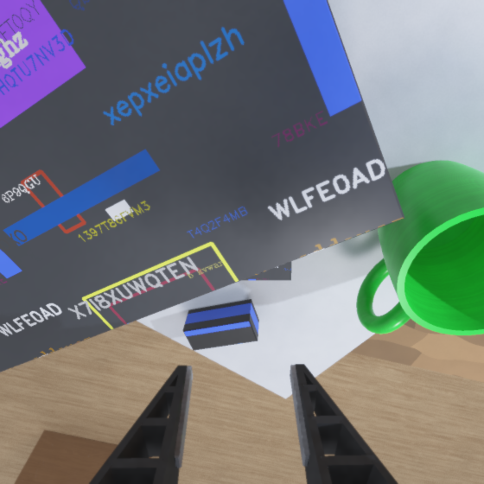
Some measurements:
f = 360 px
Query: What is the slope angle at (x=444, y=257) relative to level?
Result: 82°
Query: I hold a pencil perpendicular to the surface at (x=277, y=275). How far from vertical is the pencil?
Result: 2°
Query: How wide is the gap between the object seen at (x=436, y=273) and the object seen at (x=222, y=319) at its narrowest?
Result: 0.073 metres
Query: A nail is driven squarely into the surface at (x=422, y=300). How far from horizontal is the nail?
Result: 2°
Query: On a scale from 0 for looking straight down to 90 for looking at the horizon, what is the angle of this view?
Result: 33°
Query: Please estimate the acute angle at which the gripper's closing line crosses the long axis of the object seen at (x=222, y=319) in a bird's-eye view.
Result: 17°
